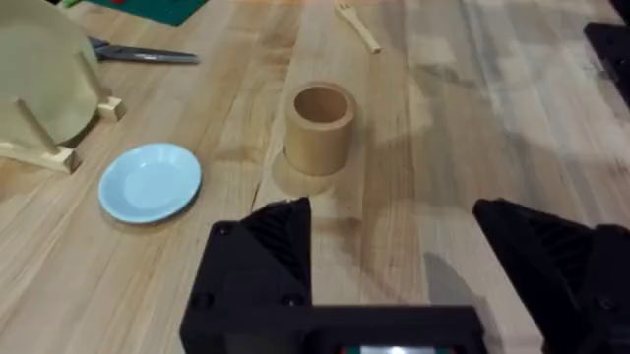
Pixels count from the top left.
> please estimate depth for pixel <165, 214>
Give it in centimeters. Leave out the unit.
27.1
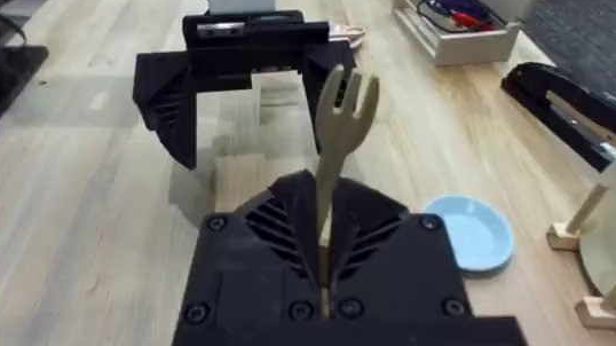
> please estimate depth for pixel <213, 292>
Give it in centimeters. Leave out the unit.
11.7
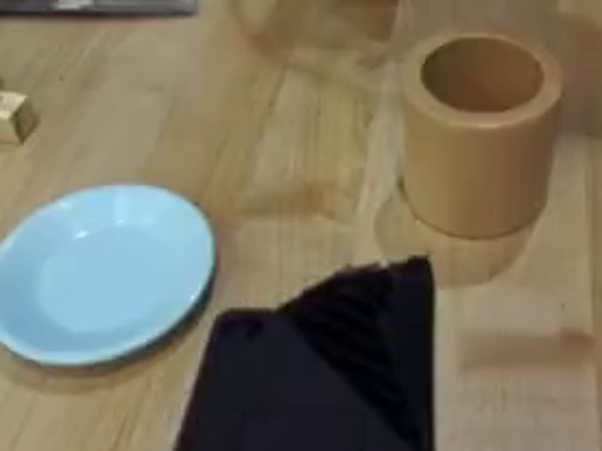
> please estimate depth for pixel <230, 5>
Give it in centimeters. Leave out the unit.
41.6
